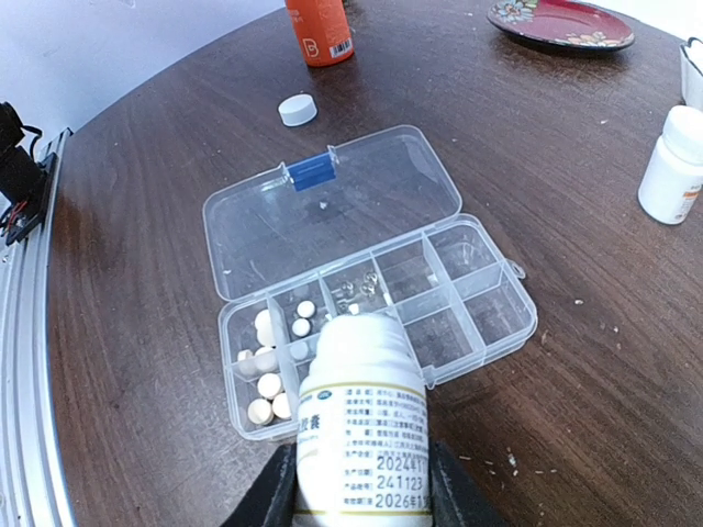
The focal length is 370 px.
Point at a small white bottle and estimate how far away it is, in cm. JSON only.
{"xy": [672, 181], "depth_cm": 13.5}
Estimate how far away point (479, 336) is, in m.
0.137
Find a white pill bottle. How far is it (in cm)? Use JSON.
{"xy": [363, 412], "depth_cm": 7.6}
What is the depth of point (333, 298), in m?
0.174
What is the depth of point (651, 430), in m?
0.105
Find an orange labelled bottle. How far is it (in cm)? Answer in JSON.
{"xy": [321, 26], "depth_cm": 30.0}
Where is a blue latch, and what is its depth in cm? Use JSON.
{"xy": [309, 172], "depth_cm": 20.5}
